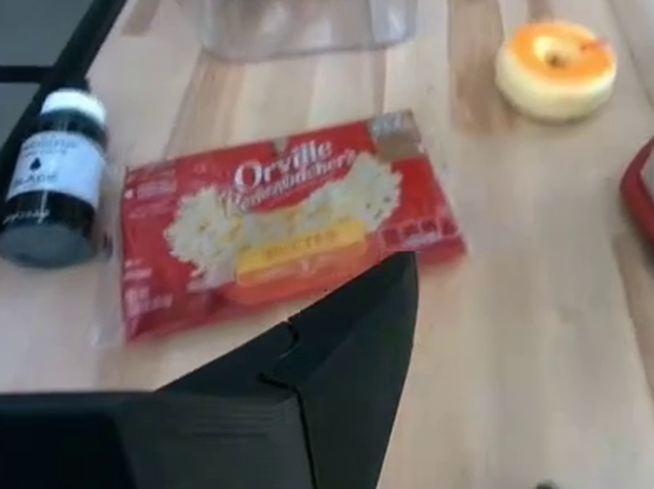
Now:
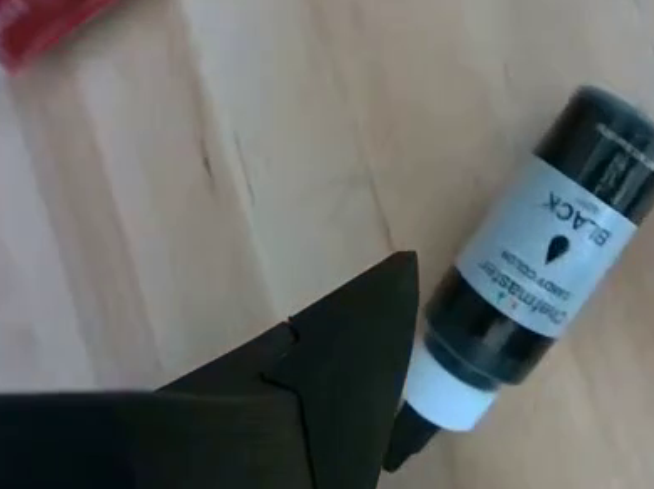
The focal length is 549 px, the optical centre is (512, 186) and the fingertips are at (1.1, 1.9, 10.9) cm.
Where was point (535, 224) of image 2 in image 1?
out of view
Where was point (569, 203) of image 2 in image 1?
out of view
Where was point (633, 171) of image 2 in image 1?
out of view
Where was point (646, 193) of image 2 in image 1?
out of view
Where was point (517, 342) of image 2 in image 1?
out of view
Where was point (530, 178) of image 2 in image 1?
out of view
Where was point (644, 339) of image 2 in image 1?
out of view
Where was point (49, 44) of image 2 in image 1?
[165, 333]
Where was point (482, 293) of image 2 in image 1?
out of view
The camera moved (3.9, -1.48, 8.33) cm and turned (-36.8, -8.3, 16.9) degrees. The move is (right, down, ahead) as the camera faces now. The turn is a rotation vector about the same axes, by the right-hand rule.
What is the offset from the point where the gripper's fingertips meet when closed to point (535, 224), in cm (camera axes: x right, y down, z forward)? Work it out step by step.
In image 1: out of view, so can't triangulate
Depth by eye: about 14.0 cm
Right of the camera = (x - centre x) * depth / focal length = (535 - 512) * 14.0 / 549 = 0.6 cm
Down from the camera = (y - centre y) * depth / focal length = (224 - 186) * 14.0 / 549 = 1.0 cm
Offset = (right, down, depth) - fingertips = (0.6, 1.0, 14.0) - (1.1, 1.9, 10.9) = (-0.5, -0.9, 3.1) cm
Between the fingers? no
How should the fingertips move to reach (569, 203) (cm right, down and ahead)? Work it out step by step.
In image 1: out of view, so can't triangulate
Depth by eye: about 13.8 cm
Right of the camera = (x - centre x) * depth / focal length = (569 - 512) * 13.8 / 549 = 1.4 cm
Down from the camera = (y - centre y) * depth / focal length = (203 - 186) * 13.8 / 549 = 0.4 cm
Offset = (right, down, depth) - fingertips = (1.4, 0.4, 13.8) - (1.1, 1.9, 10.9) = (0.3, -1.5, 2.9) cm
Between the fingers? no
